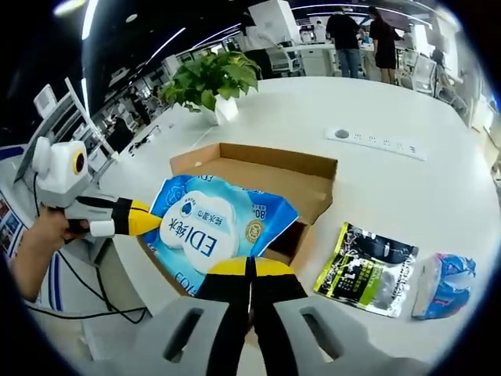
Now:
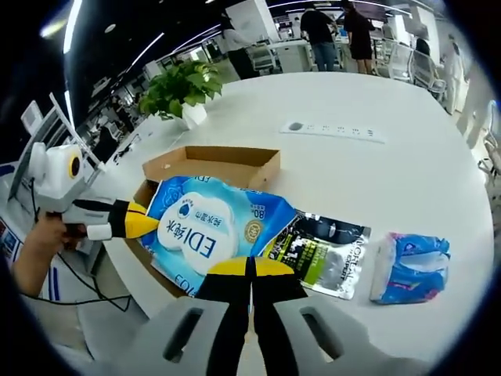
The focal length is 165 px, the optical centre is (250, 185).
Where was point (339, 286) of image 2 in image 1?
[389, 305]
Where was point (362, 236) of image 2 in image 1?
[410, 256]
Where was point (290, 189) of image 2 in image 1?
[345, 204]
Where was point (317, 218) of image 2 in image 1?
[373, 237]
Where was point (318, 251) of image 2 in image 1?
[375, 272]
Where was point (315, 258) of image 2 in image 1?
[371, 279]
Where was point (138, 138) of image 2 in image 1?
[157, 129]
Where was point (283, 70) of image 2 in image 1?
[307, 74]
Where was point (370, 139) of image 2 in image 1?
[412, 155]
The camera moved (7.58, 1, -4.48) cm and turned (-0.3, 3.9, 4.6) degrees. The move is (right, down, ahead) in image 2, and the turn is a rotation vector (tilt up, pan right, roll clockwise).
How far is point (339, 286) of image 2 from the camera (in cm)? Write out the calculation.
Same point in image 1: (389, 305)
Lens distortion: too large to triangulate
Depth by eye ≈ 18.0 cm
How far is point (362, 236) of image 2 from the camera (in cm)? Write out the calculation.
Same point in image 1: (410, 256)
Lens distortion: too large to triangulate
Depth by eye ≈ 21.0 cm
